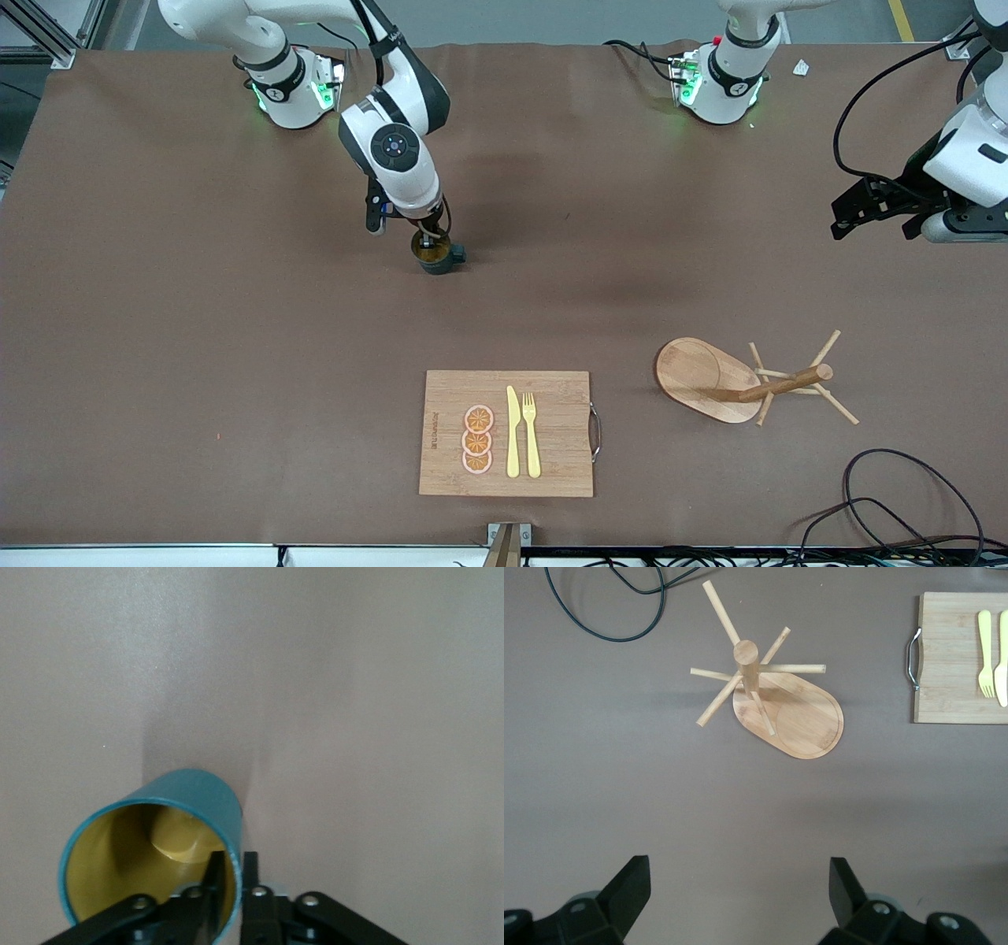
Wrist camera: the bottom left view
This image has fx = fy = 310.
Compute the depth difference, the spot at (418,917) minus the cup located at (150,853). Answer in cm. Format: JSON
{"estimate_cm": 5.1}
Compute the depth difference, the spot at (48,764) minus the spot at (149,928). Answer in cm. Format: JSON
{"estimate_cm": 10.3}
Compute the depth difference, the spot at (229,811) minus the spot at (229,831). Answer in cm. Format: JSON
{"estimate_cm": 2.8}
